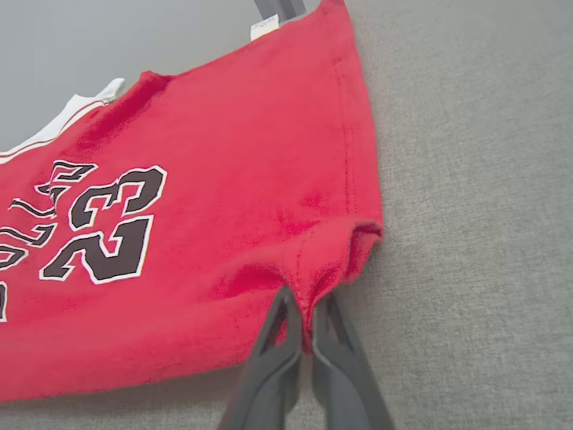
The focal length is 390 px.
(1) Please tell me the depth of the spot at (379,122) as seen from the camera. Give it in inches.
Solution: 8.4
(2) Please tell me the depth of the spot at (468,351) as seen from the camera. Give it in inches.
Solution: 5.0
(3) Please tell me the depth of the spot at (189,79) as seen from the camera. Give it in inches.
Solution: 13.4
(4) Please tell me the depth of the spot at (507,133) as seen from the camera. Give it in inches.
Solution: 6.9
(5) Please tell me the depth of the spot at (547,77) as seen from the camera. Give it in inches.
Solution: 7.4
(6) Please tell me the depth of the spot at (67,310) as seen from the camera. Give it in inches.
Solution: 8.4
